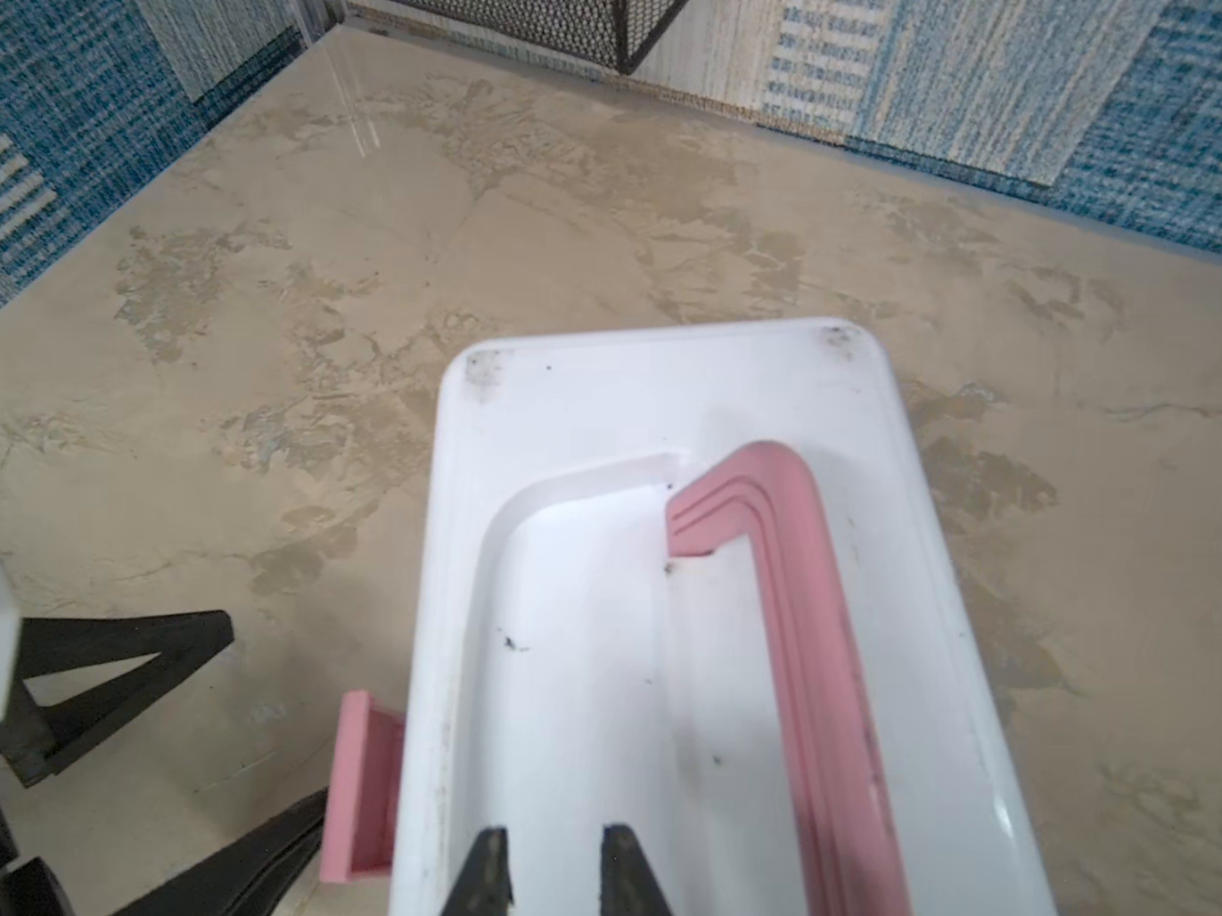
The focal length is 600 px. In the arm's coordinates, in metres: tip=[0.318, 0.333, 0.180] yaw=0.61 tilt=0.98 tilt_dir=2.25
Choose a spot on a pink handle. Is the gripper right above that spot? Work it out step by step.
Pink handle: pixel (359, 833)
Spot straight below the gripper: (569, 876)
Offset right in the image ~ -0.064 m
Offset up in the image ~ 0.010 m
Image right, in the arm's axes = (cos(yaw), sin(yaw)) = (cos(0.61), sin(0.61)) = (0.820, 0.573)
Image up, in the arm's axes = (-sin(yaw), cos(yaw)) = (-0.573, 0.820)
Move = offset right * image right + offset up * image up = -0.064 * (0.820, 0.573) + 0.010 * (-0.573, 0.820) = (-0.058, -0.028) m
Target = tip + move = (0.318, 0.333) + (-0.058, -0.028) = (0.260, 0.305) m
Distance to move = sqrt((-0.058)**2 + (-0.028)**2) = 0.064 m
Lined up (within 0.02 m)? 0.064 >= 0.02, so no
